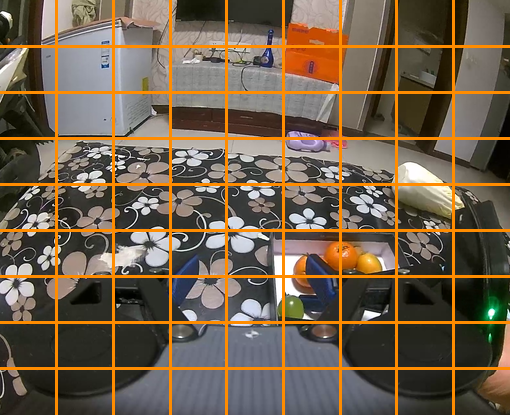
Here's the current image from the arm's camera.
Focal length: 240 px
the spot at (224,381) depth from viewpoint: 43 mm
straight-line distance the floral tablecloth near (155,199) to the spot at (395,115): 3664 mm
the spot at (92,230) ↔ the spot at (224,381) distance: 336 mm
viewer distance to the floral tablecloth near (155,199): 364 mm
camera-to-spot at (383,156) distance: 1916 mm
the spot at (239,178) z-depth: 442 mm
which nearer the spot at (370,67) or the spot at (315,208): the spot at (315,208)
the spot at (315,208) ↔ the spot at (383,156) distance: 1900 mm
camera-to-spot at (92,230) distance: 291 mm
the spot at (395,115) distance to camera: 2951 mm
